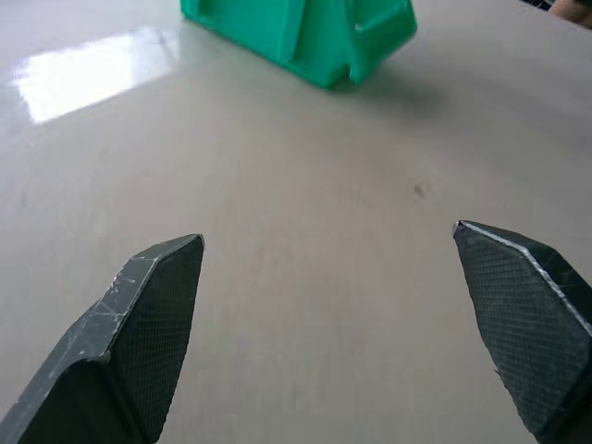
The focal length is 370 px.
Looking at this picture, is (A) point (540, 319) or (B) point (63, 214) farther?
(B) point (63, 214)

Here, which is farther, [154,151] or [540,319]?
[154,151]

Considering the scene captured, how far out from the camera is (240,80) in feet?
0.809

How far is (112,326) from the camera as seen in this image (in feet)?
0.197

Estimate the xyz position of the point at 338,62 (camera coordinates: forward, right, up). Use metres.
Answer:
(0.243, 0.027, 0.107)

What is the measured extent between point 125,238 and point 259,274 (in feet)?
0.184

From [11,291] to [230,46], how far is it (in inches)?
8.89

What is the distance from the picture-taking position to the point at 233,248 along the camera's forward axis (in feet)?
0.511

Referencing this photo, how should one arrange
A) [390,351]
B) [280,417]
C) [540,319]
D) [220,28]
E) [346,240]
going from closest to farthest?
[540,319], [280,417], [390,351], [346,240], [220,28]

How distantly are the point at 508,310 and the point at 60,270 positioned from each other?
141mm

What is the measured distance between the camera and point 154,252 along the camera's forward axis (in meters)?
0.079

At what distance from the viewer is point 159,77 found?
232 millimetres

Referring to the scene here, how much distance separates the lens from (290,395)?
0.120m

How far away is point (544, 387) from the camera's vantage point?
6.6 cm

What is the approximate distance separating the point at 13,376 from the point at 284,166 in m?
0.142

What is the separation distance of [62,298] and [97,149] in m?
0.082

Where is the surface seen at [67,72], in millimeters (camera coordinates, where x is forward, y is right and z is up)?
(215, -137, 90)

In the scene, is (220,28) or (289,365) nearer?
(289,365)

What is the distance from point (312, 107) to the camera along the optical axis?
9.56 inches

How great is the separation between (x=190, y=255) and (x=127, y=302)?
27mm

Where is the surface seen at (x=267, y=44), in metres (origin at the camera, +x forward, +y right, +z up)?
(0.267, -0.022, 0.131)

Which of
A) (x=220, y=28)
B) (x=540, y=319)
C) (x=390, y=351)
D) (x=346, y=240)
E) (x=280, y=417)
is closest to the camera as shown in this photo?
(x=540, y=319)

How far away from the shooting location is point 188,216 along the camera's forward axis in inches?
6.34
